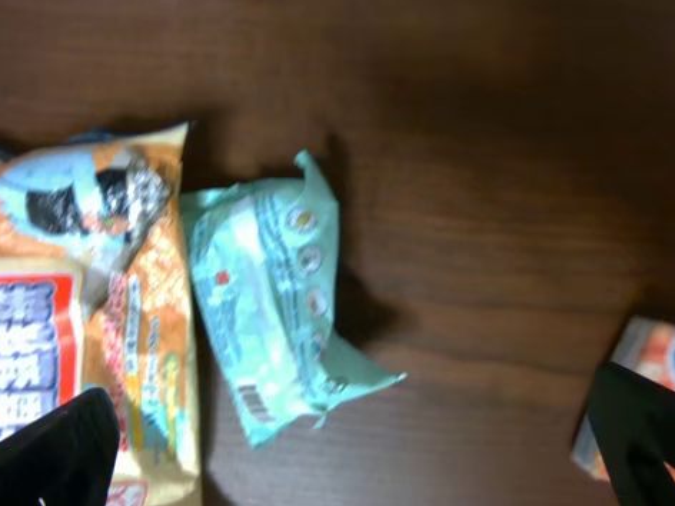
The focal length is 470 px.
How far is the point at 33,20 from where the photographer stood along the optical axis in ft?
0.779

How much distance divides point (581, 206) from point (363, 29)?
13.7 centimetres

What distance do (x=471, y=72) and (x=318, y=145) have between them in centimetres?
8.3

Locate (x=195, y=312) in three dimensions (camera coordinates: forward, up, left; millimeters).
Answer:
(237, -30, 73)

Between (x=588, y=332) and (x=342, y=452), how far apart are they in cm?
13.2

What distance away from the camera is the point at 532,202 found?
22.2 cm

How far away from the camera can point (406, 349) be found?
0.225m

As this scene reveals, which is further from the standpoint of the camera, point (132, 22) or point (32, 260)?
point (132, 22)

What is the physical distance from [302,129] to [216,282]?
8.7 centimetres

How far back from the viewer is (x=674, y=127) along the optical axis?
0.719ft

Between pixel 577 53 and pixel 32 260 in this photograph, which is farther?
pixel 577 53

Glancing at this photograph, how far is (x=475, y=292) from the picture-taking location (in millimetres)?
224

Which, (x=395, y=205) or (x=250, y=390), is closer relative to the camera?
(x=250, y=390)

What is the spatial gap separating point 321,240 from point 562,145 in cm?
12.8

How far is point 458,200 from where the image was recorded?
0.225m

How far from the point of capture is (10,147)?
23.8cm

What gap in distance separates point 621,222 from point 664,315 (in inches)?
1.91

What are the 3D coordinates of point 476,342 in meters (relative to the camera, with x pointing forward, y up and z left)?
(0.223, -0.043, -0.067)

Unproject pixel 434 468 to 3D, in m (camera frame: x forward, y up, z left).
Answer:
(0.224, -0.104, -0.047)

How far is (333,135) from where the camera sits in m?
0.228

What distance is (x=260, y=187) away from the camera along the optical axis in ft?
0.645
